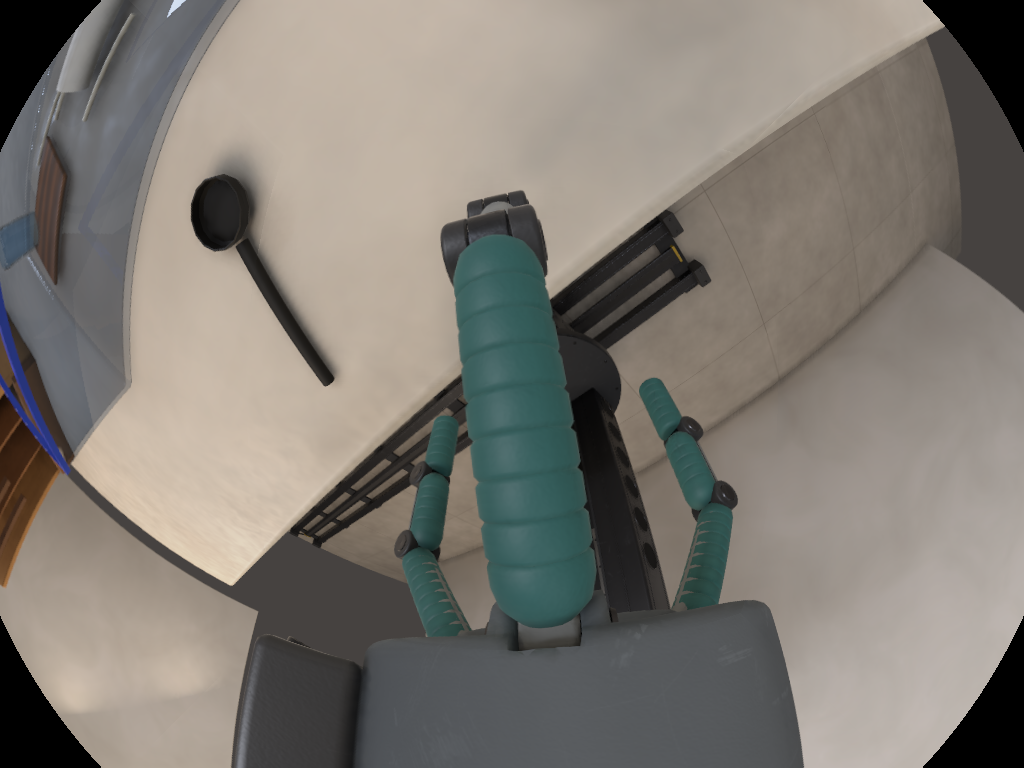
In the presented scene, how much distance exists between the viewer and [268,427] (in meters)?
0.253

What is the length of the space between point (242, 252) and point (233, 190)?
0.134ft

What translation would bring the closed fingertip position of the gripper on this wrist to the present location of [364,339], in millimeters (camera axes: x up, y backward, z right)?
(13, -27, -108)

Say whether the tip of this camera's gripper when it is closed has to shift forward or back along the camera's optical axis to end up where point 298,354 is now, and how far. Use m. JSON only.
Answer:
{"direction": "forward", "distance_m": 0.032}

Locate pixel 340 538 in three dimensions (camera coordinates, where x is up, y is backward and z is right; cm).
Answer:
(-112.7, -207.6, -125.1)

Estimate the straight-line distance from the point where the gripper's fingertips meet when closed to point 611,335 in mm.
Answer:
942

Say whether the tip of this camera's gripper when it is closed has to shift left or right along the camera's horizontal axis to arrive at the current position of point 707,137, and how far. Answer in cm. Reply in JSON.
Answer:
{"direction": "right", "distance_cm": 9.2}

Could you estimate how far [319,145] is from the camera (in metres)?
0.126

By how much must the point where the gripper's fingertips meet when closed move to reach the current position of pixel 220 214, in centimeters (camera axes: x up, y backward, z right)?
(8.8, 4.2, -19.1)

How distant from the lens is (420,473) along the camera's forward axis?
0.167m

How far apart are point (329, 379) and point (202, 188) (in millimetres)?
159

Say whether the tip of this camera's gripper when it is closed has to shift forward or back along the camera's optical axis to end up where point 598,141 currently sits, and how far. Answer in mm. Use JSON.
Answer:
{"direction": "back", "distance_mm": 41}

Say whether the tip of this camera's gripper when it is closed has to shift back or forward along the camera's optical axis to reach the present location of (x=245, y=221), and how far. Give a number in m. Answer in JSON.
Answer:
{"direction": "back", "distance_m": 0.039}

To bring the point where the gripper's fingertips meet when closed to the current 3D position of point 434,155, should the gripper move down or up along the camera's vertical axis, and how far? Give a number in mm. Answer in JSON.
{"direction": "up", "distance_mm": 97}

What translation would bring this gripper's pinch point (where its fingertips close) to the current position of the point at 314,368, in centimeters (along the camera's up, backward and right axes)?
(-0.5, -2.8, -14.7)

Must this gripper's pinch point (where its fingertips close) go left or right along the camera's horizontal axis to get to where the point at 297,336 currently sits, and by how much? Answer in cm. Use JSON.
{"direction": "left", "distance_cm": 15.3}

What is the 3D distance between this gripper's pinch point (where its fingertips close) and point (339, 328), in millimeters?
127

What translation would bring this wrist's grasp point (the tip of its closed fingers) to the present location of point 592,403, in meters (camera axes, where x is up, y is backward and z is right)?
(-0.066, -0.700, 0.199)

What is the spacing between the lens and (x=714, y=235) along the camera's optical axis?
0.866m
